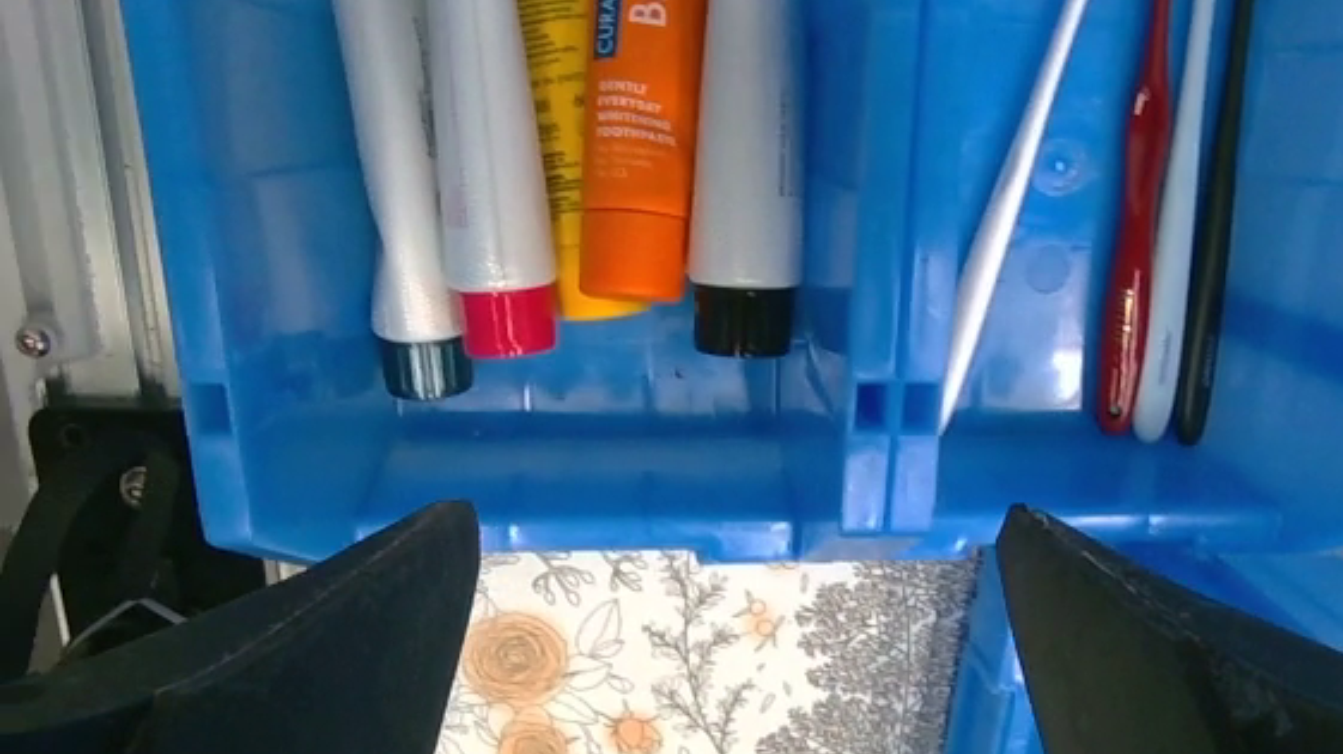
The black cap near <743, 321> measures 1.7cm across.
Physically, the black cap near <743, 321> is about 2.5cm in length.
